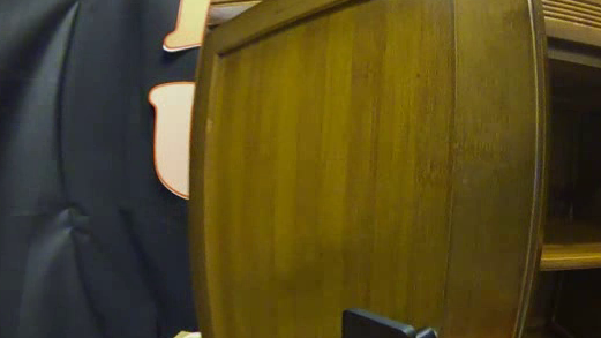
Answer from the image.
Input: Which is the far one, pixel column 133, row 255 or pixel column 571, row 252?
Output: pixel column 133, row 255
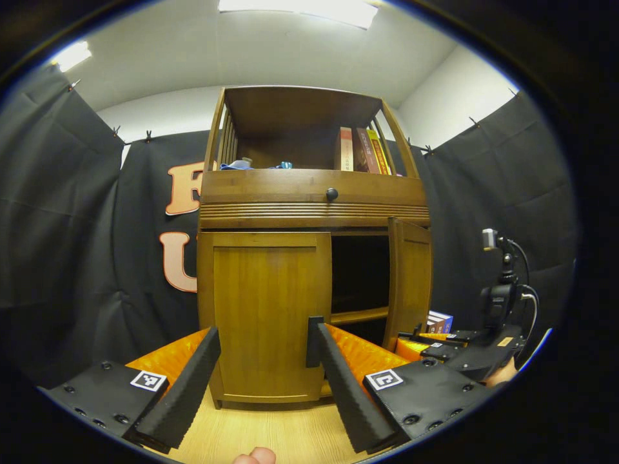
Input: Which is the far one, pixel column 233, row 116 or the wooden shoe cabinet at pixel column 307, row 212?
Output: pixel column 233, row 116
